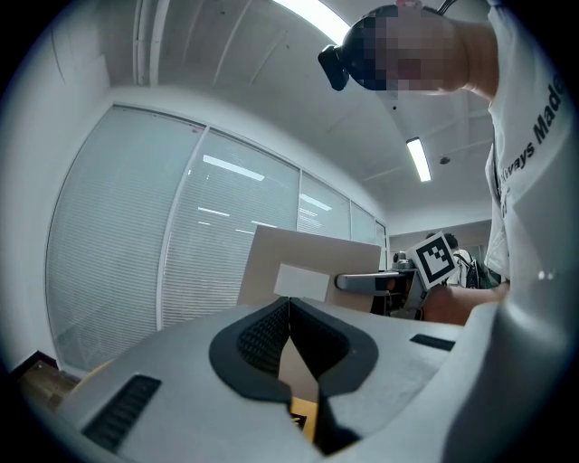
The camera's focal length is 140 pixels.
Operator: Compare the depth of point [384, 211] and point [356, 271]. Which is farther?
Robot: point [384, 211]
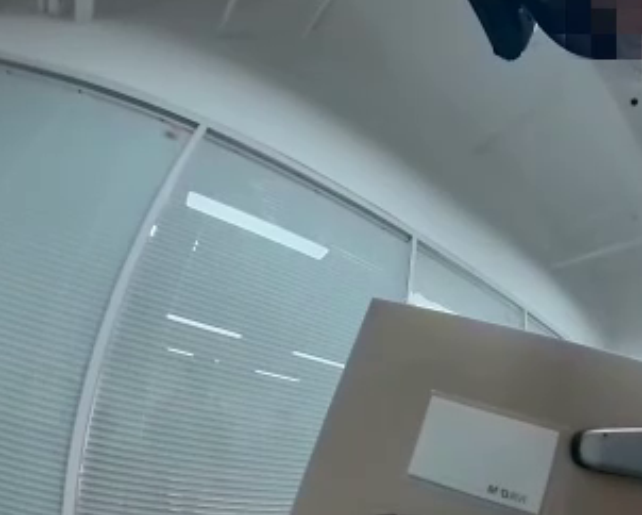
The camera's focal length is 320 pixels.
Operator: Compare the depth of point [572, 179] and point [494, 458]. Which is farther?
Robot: point [572, 179]
